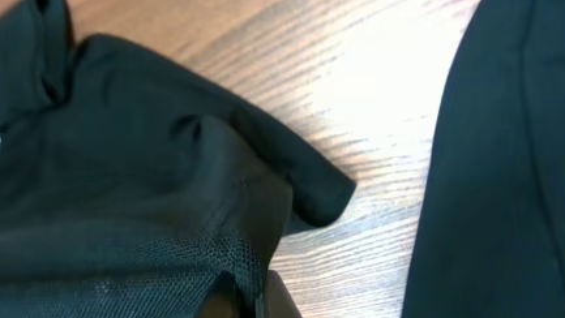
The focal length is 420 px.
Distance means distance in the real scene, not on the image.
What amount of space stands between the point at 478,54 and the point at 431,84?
0.037m

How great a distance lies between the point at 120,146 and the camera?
0.388m

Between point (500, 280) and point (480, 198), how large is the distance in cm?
5.8

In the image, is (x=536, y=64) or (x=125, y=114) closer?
(x=536, y=64)

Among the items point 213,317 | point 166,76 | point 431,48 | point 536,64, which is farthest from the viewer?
point 166,76

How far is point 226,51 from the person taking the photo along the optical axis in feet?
1.228

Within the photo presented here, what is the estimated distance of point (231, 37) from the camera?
0.372 m

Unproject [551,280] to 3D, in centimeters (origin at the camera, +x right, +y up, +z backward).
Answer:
(17.9, -8.1, -30.2)

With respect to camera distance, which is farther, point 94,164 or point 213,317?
point 94,164

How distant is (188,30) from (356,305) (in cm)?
28.1

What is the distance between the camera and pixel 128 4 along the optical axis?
40.5cm

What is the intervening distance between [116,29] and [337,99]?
0.776ft

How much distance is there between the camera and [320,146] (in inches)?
13.85

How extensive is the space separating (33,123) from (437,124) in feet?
1.313

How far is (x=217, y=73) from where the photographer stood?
1.240ft

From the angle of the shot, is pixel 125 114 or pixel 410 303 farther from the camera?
pixel 125 114

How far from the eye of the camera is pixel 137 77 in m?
0.395

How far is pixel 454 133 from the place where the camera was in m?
0.319

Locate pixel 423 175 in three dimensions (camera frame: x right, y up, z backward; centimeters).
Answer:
(10.5, -1.2, -33.0)

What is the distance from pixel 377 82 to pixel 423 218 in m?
0.109

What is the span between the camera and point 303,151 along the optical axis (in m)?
0.347

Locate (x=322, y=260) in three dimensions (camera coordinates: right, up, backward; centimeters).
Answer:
(3.2, -8.2, -35.5)

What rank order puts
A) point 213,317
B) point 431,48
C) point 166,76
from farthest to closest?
point 166,76 > point 431,48 > point 213,317
